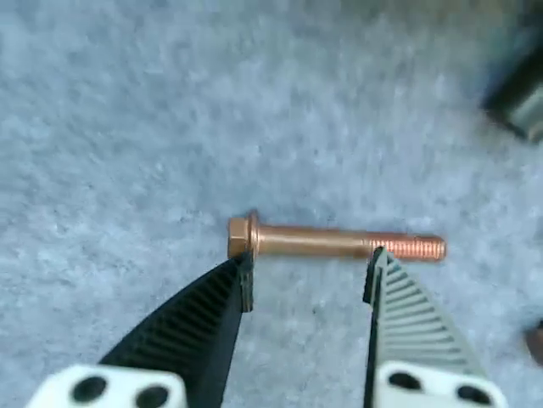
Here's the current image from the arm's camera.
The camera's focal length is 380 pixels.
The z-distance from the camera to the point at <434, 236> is 127 millimetres.
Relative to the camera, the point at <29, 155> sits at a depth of 114 millimetres.
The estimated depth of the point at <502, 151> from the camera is 114 millimetres.
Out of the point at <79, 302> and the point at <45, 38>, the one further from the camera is the point at <79, 302>.
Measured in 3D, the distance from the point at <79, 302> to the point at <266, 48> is 111 millimetres.
